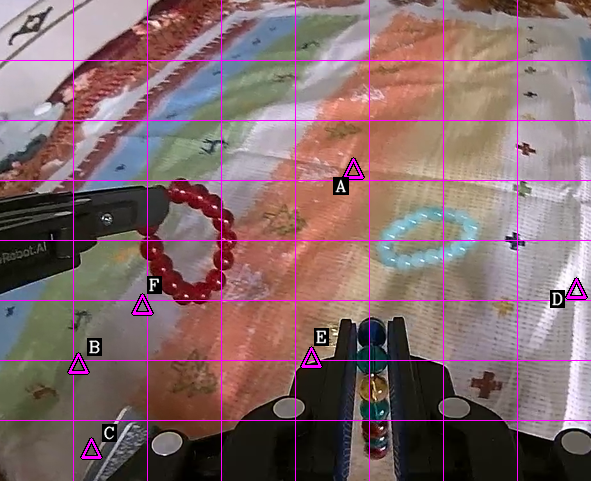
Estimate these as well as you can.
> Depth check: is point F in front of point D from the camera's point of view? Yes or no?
No
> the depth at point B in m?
0.296
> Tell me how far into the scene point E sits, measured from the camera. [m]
0.260
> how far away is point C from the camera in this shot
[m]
0.243
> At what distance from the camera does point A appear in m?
0.369
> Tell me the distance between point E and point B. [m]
0.209
